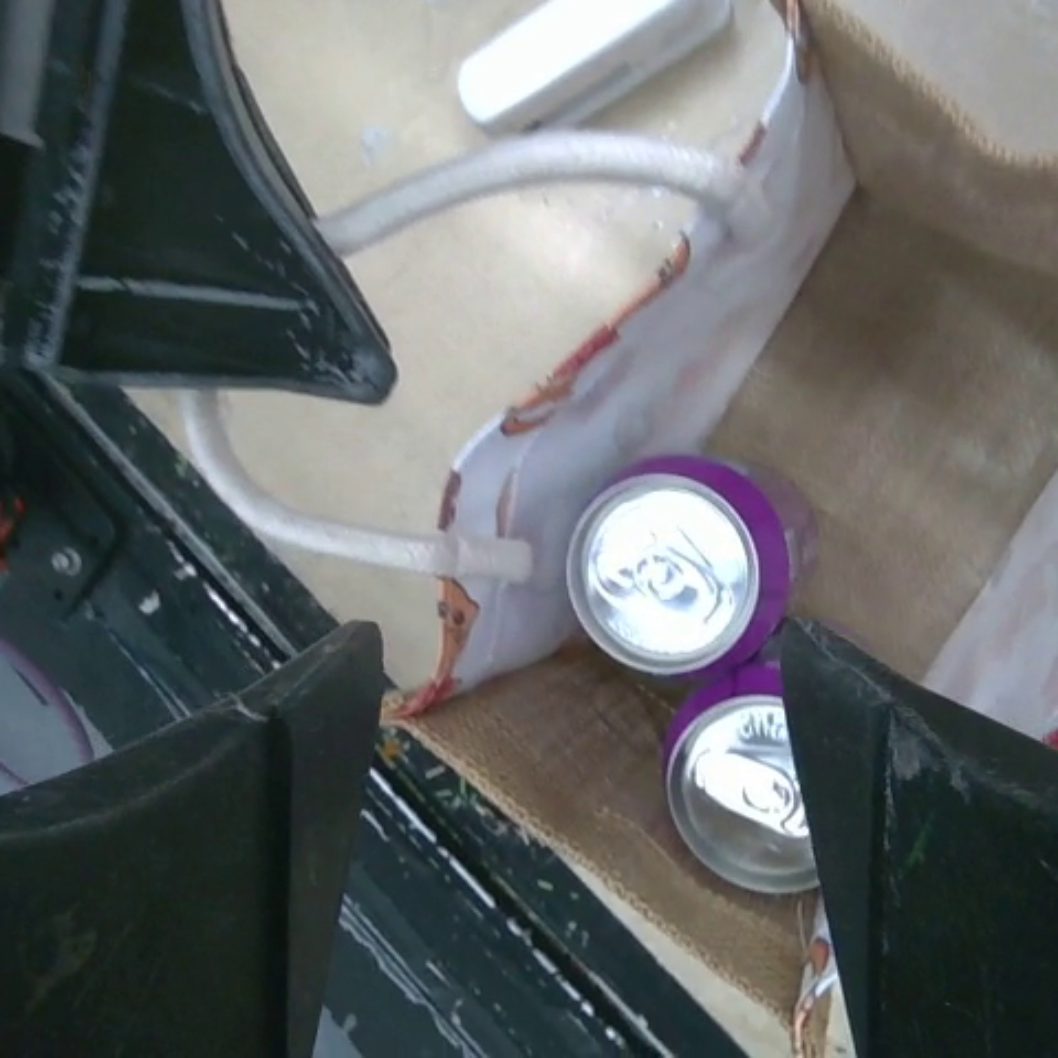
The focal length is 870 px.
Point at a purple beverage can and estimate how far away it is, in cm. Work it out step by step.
Location: (688, 552)
Edges: (625, 661), (743, 465)
Size in pixels = √((743 − 625)² + (661 − 465)²) = 229 px
Physical size ≈ 6.4 cm
Depth = focal length × physical size / size in pixels = 870 × 6.4 / 229 = 24.3 cm
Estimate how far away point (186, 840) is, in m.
0.074
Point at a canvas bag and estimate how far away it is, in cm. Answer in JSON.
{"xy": [981, 296], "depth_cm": 30.8}
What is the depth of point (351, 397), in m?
0.222
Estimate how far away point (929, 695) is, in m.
0.107
